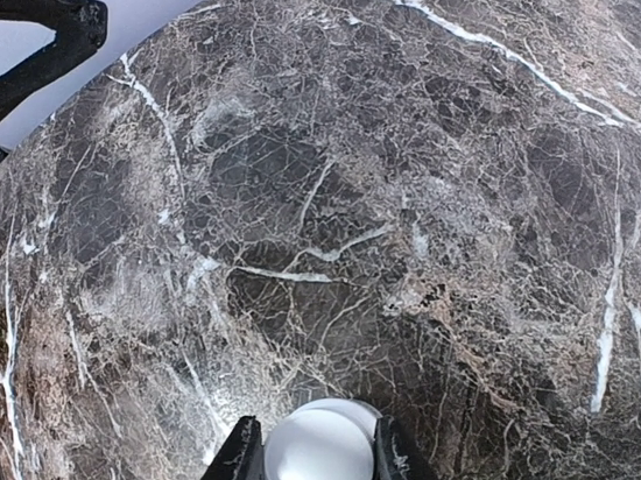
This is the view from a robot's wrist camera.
> depth of the surface at [225, 112]
Report lengths in cm.
21.9
> What's the distance from my viewpoint to the surface at [542, 98] in cm?
16.8
> Any idea how far the tiny white bottle seen at [318, 458] is from the surface at [502, 360] in cm?
8.5
> Checking: how far is the surface at [502, 360] from my camera right now in cm?
13.6
